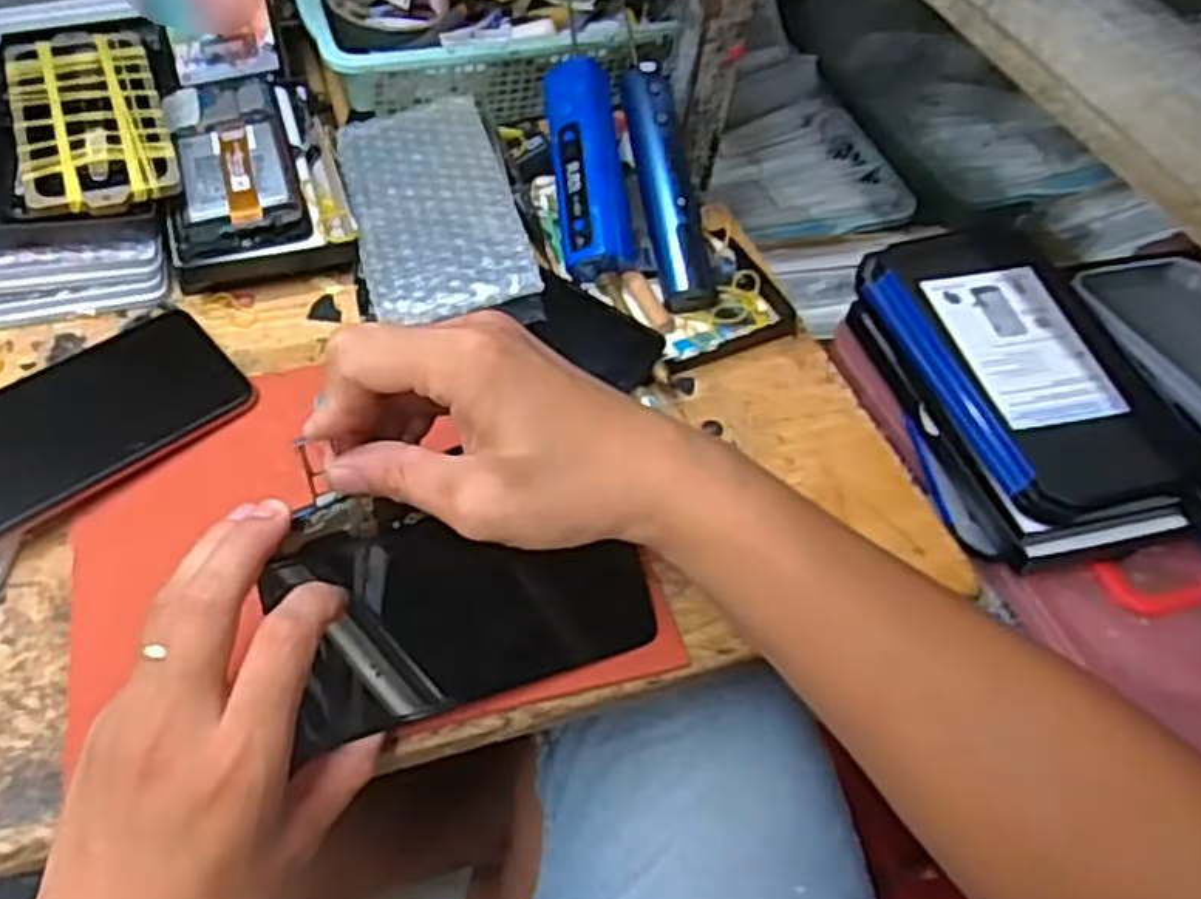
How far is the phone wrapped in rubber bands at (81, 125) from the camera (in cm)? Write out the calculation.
Opposite edges: (91, 35), (91, 215)
Real size across the line of sight ≈ 10.5 cm
Apparent size = 215 - 35 = 180 px
Focal length ≈ 980 px
Depth = focal length × real size / apparent size = 980 × 10.5 / 180 = 57.2 cm
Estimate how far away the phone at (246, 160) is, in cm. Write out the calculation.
Opposite edges: (238, 81), (237, 257)
Real size across the line of sight ≈ 10.6 cm
Apparent size = √((238 - 237)² + (257 - 81)²) = 176 px
Depth = focal length × real size / apparent size = 980 × 10.6 / 176 = 59.0 cm
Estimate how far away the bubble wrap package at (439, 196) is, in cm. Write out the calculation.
Opposite edges: (465, 96), (524, 324)
Real size across the line of sight ≈ 13.6 cm
Apparent size = √((524 - 465)² + (324 - 96)²) = 236 px
Depth = focal length × real size / apparent size = 980 × 13.6 / 236 = 56.5 cm
